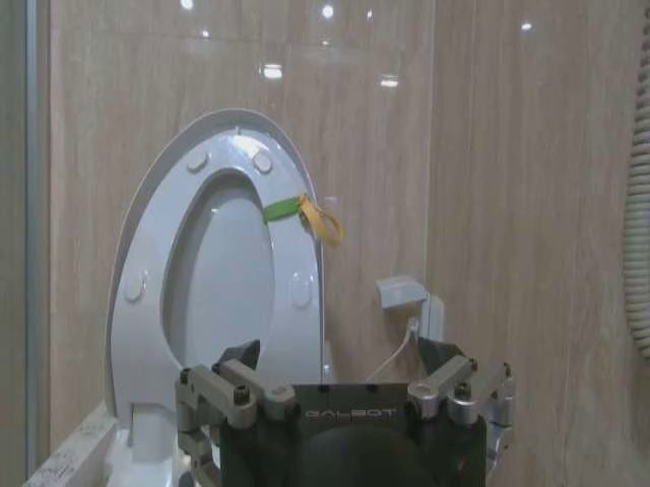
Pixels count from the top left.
Q1. Need to know if the spot at pixel (x=586, y=354) is further from the camera than the spot at pixel (x=143, y=40).
A1. no

Q2. How far is the spot at pixel (x=28, y=244) from the spot at pixel (x=143, y=40)?
A2. They're about 54.1 centimeters apart.

Q3. i need the depth for the spot at pixel (x=371, y=244)
A3. It's 97.4 centimeters away.

Q4. How far does the spot at pixel (x=371, y=244) sit from the spot at pixel (x=34, y=378)?
A4. I'd say 101.9 centimeters.

Q5. is the spot at pixel (x=605, y=392) more distant from the lens than the spot at pixel (x=28, y=244)
A5. no

Q6. i need the depth for the spot at pixel (x=592, y=305)
A6. Its depth is about 37.6 centimeters.

